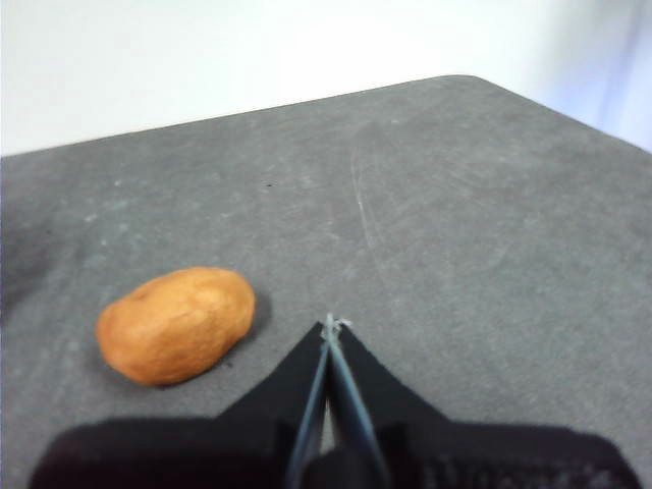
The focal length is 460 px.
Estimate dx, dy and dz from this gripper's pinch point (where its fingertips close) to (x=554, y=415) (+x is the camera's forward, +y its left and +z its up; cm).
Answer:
(10.5, -11.4, -6.3)

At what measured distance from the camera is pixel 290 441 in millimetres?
69

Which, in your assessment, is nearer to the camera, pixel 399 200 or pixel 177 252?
pixel 177 252

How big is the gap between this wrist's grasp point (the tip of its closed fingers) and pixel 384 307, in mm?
191

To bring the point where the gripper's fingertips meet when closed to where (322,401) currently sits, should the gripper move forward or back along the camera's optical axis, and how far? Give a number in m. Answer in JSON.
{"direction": "back", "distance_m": 0.023}

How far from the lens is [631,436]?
0.224 metres

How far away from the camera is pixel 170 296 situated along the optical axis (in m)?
0.271

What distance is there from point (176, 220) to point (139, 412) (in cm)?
22.8

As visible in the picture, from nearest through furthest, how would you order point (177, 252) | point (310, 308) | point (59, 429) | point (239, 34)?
point (59, 429)
point (310, 308)
point (177, 252)
point (239, 34)

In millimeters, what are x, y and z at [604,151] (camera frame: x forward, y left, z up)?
(486, -285, 97)

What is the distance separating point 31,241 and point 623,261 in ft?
1.713

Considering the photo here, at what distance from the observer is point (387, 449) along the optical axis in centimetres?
6.7

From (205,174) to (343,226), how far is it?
22.0cm

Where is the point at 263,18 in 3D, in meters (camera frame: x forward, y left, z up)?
(0.667, 0.102, 0.324)

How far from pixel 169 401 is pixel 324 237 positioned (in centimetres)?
18.6

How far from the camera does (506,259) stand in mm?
352

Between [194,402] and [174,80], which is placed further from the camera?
[174,80]

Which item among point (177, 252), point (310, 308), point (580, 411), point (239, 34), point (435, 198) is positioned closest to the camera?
point (580, 411)

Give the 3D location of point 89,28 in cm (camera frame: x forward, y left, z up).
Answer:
(62.1, 33.0, 29.0)

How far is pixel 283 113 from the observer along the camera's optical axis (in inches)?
28.30

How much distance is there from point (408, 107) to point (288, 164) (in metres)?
0.232

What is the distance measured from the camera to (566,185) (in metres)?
0.434

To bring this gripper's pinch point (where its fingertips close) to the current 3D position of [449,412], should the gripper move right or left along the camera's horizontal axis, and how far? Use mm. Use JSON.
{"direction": "right", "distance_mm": 62}

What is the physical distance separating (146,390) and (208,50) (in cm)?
54.2

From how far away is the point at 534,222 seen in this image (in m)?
0.390

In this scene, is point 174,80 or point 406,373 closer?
point 406,373

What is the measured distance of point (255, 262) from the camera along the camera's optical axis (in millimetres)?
385
